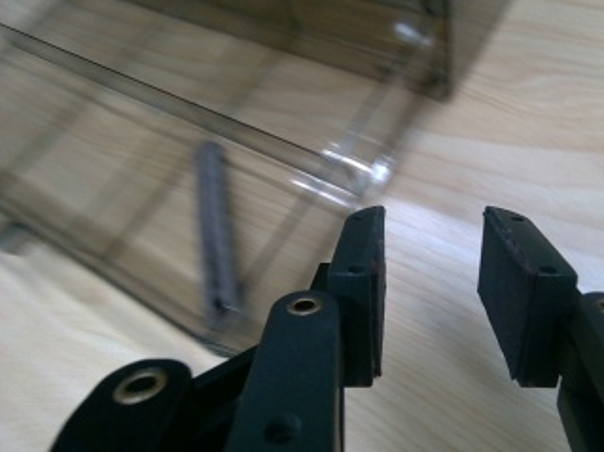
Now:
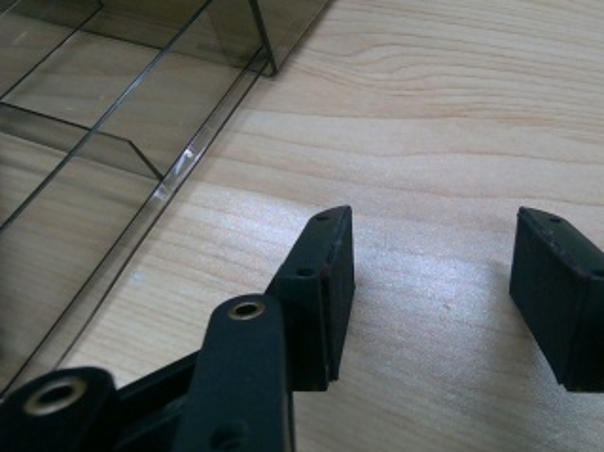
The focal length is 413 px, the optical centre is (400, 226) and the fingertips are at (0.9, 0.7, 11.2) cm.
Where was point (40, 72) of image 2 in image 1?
[249, 87]
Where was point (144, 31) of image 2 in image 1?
[335, 52]
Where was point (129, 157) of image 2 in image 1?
[333, 171]
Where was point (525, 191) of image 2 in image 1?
out of view
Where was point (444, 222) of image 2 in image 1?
[602, 255]
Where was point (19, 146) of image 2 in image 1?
[242, 152]
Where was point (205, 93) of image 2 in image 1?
[387, 113]
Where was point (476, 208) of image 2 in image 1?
out of view
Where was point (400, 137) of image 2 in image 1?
[562, 168]
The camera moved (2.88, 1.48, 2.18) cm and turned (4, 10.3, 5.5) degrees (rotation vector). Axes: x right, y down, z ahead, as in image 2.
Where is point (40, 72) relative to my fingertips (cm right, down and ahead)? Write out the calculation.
Match in image 1: (249, 87)
Lens distortion: small
With the camera's turn undone = (249, 87) rotated by (-4, -10.3, -5.5) degrees = (150, 127)
Parallax in x = 150 - 40 = 110 px
Pixels from centre = 150 - 400 = -250 px
Depth = (focal length · move right - pixels from centre · move ahead) / parallax = (413 · 2.88 - (-250) · 2.18) / 110 = (1189.44 - (-545)) / 110 = 1734.44 / 110 = 15.8 cm
Right of the camera ≈ -13.9 cm
Down from the camera ≈ -6.0 cm
From the fingertips = (right, down, depth) - fingertips = (-13.9, -6.0, 15.8) - (0.9, 0.7, 11.2) = (-14.8, -6.7, 4.6) cm
Between the fingers? no
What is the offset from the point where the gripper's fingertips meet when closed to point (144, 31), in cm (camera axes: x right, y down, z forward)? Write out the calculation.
Match in image 1: (335, 52)
Lens distortion: small
With the camera's turn undone = (335, 52) rotated by (-4, -10.3, -5.5) degrees = (243, 88)
Parallax in x = 243 - 144 = 99 px
Pixels from centre = 243 - 400 = -157 px
Depth = (focal length · move right - pixels from centre · move ahead) / parallax = (413 · 2.88 - (-157) · 2.18) / 99 = (1189.44 - (-342.26)) / 99 = 1531.7 / 99 = 15.5 cm
Right of the camera = (x - centre x) · depth / focal length = (144 - 400) · 15.5 / 413 = -9.6 cm
Down from the camera = (y - centre y) · depth / focal length = (31 - 226) · 15.5 / 413 = -7.3 cm
From the fingertips = (right, down, depth) - fingertips = (-9.6, -7.3, 15.5) - (0.9, 0.7, 11.2) = (-10.5, -8.0, 4.3) cm
Between the fingers? no
